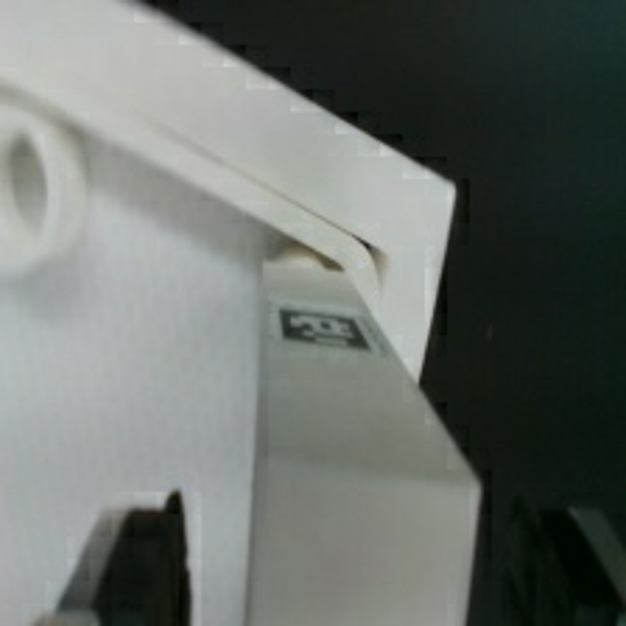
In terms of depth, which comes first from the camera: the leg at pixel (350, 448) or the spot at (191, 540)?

the leg at pixel (350, 448)

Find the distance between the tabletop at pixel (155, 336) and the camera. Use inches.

around 7.1 inches

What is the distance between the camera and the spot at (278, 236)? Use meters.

around 0.182 meters

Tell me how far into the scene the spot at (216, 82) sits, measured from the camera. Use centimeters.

around 15.1 centimeters

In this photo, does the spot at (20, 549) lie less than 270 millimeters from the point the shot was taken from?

yes

